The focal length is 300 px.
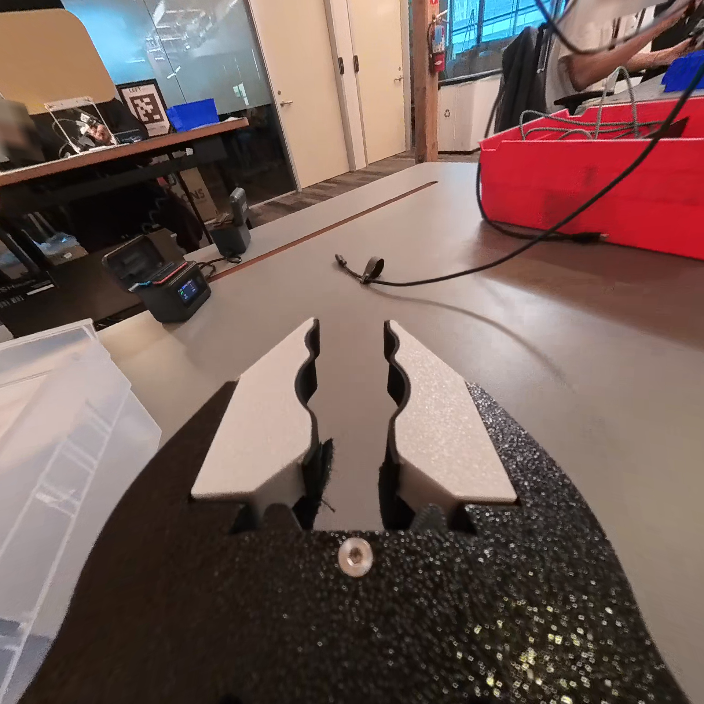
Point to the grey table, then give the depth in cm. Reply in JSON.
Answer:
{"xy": [571, 362], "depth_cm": 22.6}

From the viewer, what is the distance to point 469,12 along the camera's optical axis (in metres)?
3.962

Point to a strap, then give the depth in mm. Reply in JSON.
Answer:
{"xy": [371, 266], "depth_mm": 372}

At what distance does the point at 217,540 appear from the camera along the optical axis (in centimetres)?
5.5

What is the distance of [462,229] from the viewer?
444 millimetres

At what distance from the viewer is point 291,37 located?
10.523ft

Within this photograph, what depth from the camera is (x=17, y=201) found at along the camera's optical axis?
112.5 centimetres

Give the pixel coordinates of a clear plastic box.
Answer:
(57,438)

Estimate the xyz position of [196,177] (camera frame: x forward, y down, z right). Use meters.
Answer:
(3.375, -1.992, -1.778)

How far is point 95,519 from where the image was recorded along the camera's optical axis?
0.504 ft

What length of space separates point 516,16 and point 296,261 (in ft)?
18.835

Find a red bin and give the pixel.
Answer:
(590, 190)

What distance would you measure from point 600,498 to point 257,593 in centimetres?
18.8

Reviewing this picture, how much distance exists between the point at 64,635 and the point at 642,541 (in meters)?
0.210

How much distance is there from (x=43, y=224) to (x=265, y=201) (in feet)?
7.173

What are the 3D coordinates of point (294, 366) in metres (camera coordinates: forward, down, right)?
(0.101, 0.005, -0.020)

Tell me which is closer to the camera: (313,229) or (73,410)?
(73,410)

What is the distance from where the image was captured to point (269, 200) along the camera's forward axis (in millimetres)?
3858

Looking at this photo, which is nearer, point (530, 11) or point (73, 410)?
point (73, 410)

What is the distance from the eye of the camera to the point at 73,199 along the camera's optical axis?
1214 mm

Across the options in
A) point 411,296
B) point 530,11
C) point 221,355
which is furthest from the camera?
point 530,11

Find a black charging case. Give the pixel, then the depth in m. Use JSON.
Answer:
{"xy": [167, 282], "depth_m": 0.349}
